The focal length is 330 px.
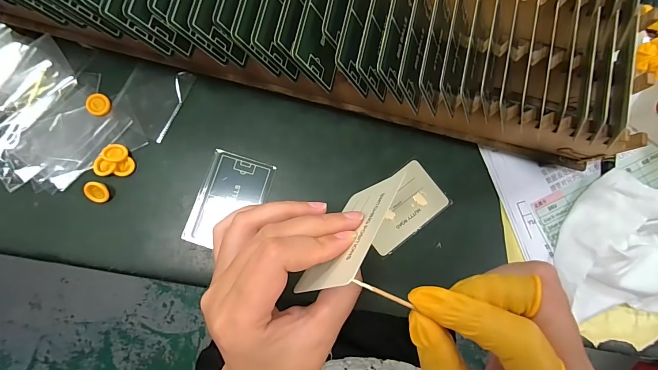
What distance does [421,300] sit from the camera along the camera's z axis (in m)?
0.155

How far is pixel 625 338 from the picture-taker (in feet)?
0.999

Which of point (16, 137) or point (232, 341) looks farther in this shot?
point (16, 137)

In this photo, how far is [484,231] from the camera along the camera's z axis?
0.316m

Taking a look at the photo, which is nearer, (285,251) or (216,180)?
(285,251)

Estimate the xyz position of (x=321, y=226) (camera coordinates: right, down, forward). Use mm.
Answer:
(-4, 23, 179)

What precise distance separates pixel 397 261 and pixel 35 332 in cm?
118.7

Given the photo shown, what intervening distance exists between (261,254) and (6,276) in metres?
1.266

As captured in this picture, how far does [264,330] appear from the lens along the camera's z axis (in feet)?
0.528

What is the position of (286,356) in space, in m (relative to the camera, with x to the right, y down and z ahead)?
(-0.022, 0.091, 0.174)

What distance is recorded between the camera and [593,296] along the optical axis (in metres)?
0.303

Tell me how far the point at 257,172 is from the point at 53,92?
20.4cm

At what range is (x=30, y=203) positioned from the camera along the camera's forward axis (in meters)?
0.294

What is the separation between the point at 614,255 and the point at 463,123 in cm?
16.7

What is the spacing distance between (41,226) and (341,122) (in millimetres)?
287

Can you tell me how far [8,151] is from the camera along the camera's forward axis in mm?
295

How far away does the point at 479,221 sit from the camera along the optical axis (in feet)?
1.042

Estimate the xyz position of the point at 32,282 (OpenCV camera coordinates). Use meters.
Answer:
(-0.874, 0.287, 0.967)

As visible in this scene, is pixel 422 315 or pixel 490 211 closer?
pixel 422 315

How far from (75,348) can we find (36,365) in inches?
4.57

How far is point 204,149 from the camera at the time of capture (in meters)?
0.313
